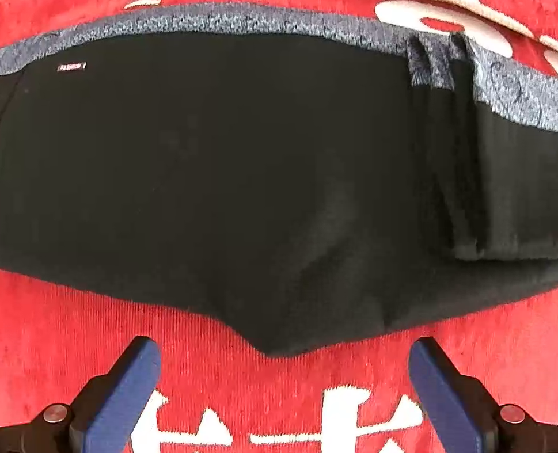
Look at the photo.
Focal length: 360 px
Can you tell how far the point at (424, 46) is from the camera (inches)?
Roughly 7.7 inches from the viewpoint.
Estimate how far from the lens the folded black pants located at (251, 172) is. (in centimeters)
I'd say 18.5 centimeters.
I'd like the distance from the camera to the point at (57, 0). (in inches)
Close to 9.5 inches.
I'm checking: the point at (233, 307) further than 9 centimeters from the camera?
yes
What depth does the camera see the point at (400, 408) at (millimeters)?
189 millimeters, roughly.
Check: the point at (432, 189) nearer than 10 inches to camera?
yes
